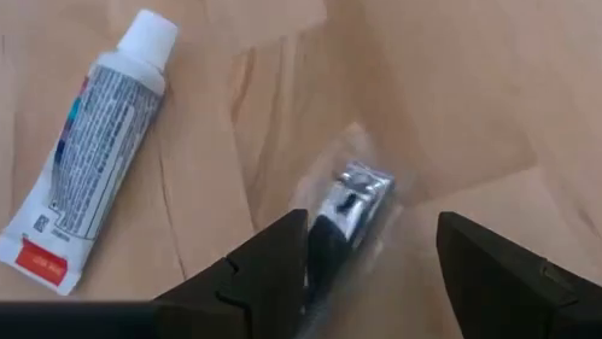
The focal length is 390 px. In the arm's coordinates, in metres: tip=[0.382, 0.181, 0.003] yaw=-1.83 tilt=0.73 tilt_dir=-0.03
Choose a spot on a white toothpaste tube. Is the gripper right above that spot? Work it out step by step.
White toothpaste tube: at (45, 241)
Going straight down, the gripper lands at: (385, 232)
Offset right in the picture ≈ -0.113 m
Offset up in the picture ≈ -0.002 m
Picture right, in the arm's axes = (cos(yaw), sin(yaw)) = (cos(-1.83), sin(-1.83)) = (-0.256, -0.967)
Picture up, in the arm's axes = (-sin(yaw), cos(yaw)) = (0.967, -0.256)
Move = offset right * picture right + offset up * picture up = -0.113 * (-0.256, -0.967) + (-0.002) * (0.967, -0.256) = (0.027, 0.110) m
New position = tip + move = (0.382, 0.181) + (0.027, 0.110) = (0.409, 0.291) m
Distance to move = sqrt(0.027^2 + 0.110^2) = 0.113 m
Lined up (within 0.02 m)? 0.113 >= 0.02, so no
